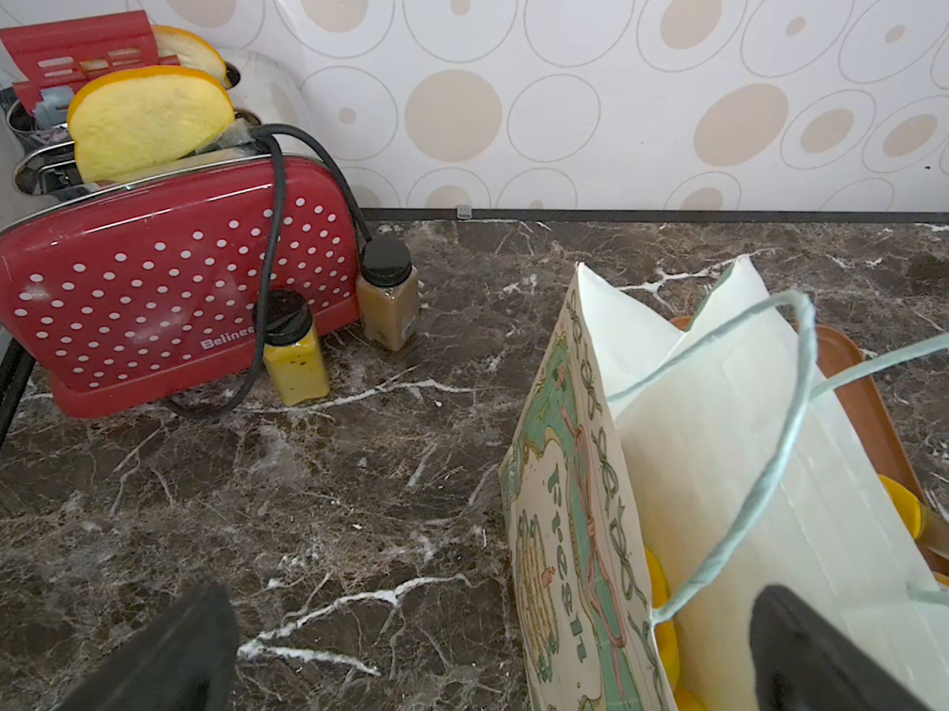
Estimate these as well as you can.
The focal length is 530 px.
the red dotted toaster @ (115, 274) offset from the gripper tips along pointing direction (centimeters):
27
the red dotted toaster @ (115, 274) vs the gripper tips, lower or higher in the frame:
higher
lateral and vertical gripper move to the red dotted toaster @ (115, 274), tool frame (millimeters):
247 to the left, then 49 down
